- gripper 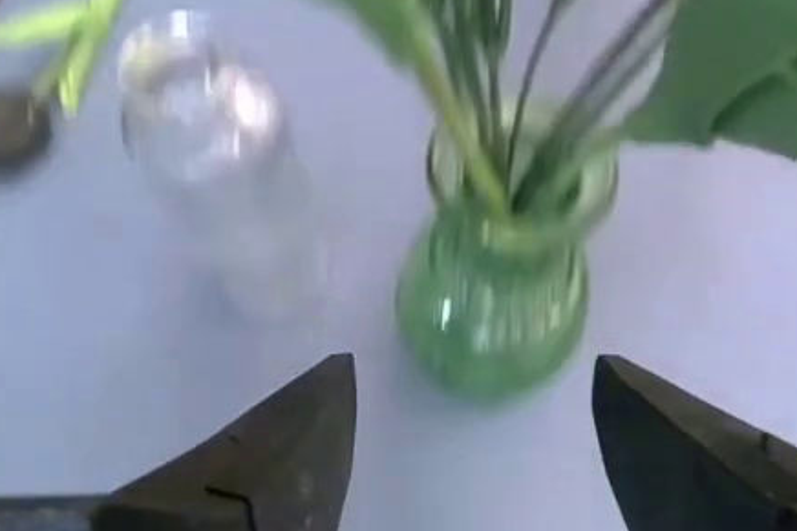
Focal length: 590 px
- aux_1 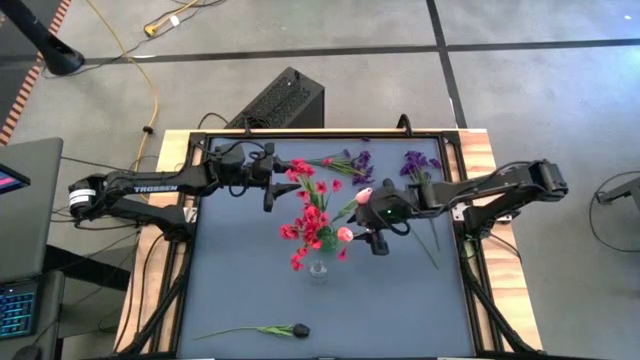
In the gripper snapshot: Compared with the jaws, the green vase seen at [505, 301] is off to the right.
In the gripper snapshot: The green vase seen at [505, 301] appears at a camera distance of 0.184 metres.
